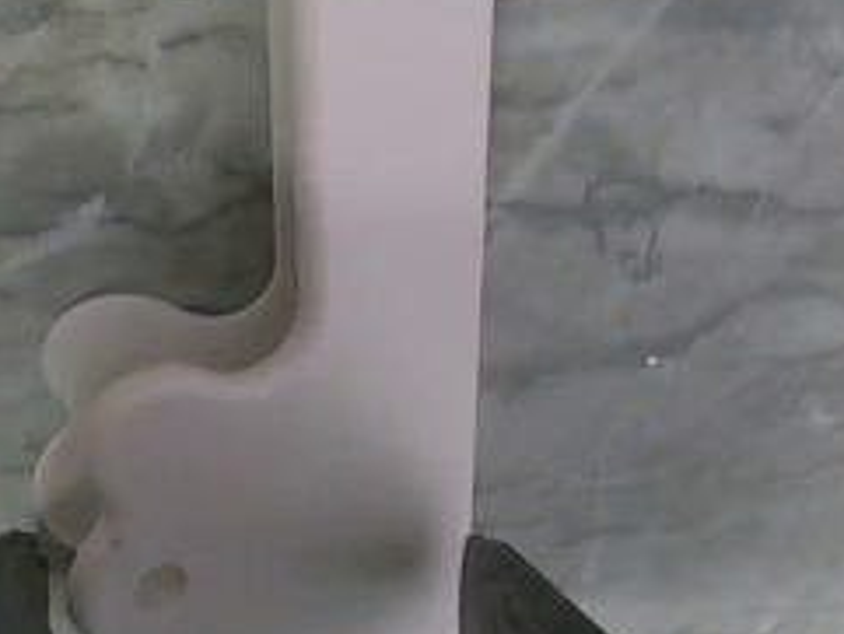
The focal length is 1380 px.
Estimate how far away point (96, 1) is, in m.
0.12
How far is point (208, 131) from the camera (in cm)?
13.2
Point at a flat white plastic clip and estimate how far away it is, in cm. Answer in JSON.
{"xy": [379, 85], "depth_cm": 12.4}
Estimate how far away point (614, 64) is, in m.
0.14
